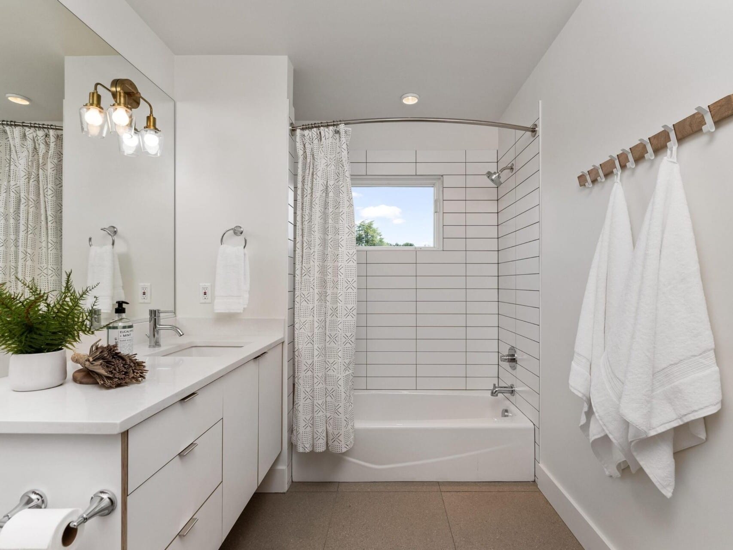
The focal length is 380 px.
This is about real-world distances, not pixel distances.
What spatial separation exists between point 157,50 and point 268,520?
8.11 feet

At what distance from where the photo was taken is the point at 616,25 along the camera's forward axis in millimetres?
1479

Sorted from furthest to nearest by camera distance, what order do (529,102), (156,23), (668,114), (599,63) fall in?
1. (529,102)
2. (156,23)
3. (599,63)
4. (668,114)

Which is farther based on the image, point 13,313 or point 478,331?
point 478,331

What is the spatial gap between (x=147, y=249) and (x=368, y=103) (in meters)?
1.76

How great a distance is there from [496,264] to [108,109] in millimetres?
2631

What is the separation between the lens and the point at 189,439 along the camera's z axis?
45.1 inches

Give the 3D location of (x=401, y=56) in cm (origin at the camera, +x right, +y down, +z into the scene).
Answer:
(20, -123, 216)

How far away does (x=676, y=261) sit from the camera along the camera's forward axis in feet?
3.58

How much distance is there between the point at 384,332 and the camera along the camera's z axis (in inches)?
120

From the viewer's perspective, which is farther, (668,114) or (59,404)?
(668,114)

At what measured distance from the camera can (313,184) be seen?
2.25m

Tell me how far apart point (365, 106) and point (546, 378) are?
2155 millimetres

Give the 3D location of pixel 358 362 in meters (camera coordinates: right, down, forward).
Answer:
(-0.06, 0.69, 3.05)

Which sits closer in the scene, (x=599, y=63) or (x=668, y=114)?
(x=668, y=114)

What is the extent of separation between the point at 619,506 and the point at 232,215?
224 cm

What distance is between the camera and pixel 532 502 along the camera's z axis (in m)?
2.03

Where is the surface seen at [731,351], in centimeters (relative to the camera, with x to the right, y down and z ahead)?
(98, 20, 102)

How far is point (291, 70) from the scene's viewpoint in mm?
2260

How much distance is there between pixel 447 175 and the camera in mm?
3057

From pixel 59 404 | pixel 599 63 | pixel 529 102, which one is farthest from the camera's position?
pixel 529 102

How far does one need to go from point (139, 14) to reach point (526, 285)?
8.38ft

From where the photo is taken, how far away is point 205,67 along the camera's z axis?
2195 millimetres
